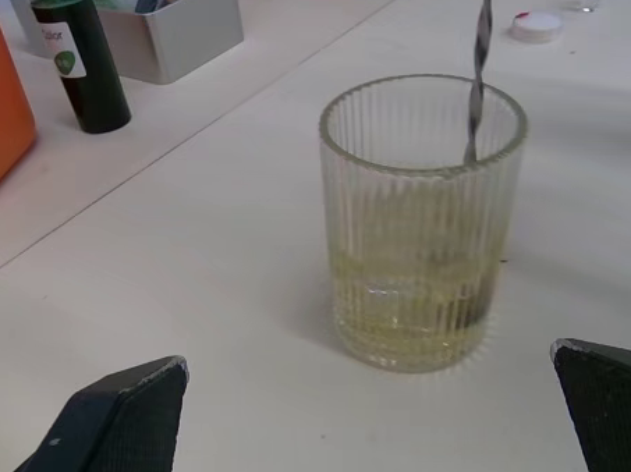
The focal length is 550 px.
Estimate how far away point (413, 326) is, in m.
0.217
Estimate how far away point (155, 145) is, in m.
0.382
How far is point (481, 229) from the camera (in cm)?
19.5
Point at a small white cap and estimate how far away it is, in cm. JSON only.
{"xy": [532, 27], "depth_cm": 43.5}
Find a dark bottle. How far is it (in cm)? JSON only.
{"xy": [64, 10], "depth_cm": 33.5}
